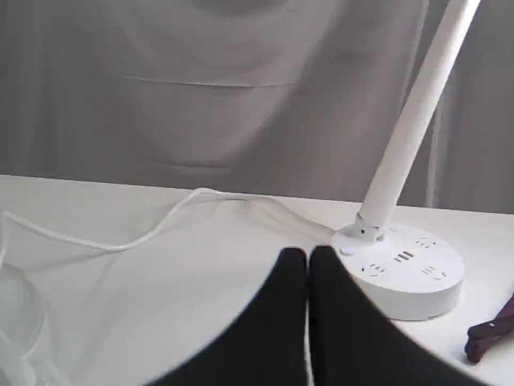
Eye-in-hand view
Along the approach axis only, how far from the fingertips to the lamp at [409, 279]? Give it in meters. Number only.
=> 0.303
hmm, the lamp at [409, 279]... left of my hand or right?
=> right
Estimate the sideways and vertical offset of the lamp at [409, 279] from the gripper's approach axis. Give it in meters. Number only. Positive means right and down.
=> (0.107, 0.199)
